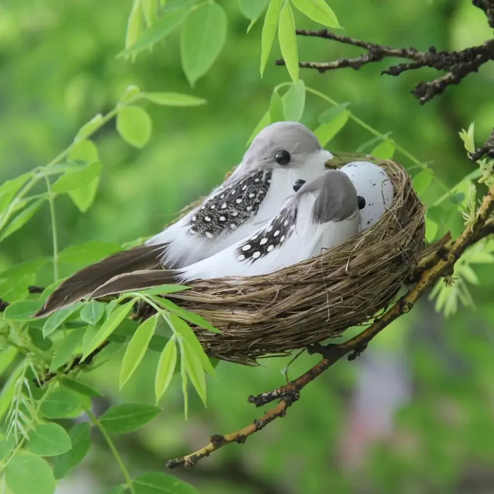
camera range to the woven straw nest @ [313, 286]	40.5 cm
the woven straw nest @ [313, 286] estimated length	10.3 cm
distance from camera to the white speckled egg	45.2 cm
